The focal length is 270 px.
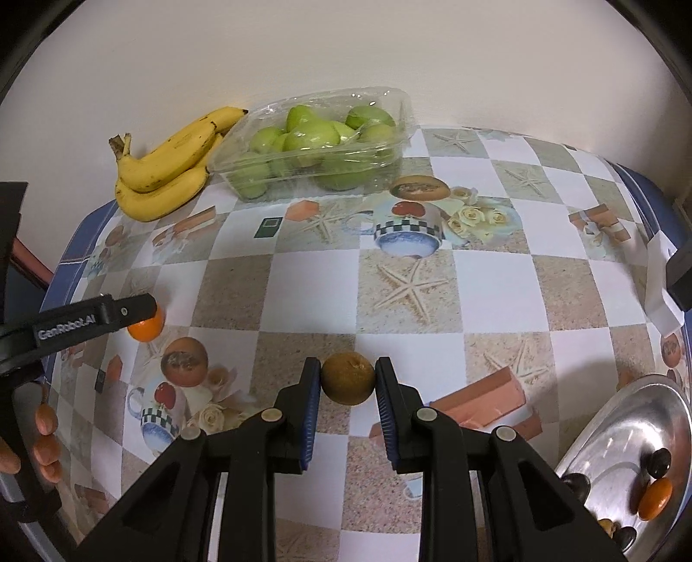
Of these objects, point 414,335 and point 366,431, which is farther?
point 414,335

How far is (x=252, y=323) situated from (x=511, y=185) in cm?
25.7

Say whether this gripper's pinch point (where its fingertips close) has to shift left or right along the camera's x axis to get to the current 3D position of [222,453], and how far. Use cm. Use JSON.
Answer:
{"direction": "left", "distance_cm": 3.8}

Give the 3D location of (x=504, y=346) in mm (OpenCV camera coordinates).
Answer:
(100, 30, 141)

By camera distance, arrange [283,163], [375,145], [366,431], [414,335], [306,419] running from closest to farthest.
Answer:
[306,419]
[366,431]
[414,335]
[375,145]
[283,163]

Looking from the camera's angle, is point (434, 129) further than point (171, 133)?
No

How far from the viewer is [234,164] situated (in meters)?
0.20

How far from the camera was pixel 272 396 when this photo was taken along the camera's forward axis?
0.15 m

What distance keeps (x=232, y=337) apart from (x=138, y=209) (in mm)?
253

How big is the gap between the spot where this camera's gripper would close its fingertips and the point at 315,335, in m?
0.04

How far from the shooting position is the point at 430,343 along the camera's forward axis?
15.2 centimetres

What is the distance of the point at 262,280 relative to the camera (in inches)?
7.59

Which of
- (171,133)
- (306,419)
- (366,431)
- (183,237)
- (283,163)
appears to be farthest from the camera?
(171,133)

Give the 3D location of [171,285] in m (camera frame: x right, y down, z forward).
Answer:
(-0.162, -0.010, 0.210)

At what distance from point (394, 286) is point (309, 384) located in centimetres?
9.6

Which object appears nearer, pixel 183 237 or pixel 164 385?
pixel 164 385

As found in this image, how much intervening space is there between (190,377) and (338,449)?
12.0 cm

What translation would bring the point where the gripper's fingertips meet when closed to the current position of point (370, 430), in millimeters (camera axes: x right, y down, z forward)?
(14, 38, 6)

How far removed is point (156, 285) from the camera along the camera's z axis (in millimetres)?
215

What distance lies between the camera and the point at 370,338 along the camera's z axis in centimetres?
15.9

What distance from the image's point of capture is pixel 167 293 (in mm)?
207

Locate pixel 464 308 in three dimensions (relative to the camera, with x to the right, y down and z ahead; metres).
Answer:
(0.076, 0.007, 0.157)

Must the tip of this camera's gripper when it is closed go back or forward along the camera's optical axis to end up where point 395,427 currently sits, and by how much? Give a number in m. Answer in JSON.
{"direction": "back", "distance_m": 0.054}

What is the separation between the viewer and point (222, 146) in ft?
0.71

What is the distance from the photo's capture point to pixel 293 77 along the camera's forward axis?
0.23 metres

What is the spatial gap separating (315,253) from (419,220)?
0.275 ft

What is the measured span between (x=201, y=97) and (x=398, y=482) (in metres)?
0.44
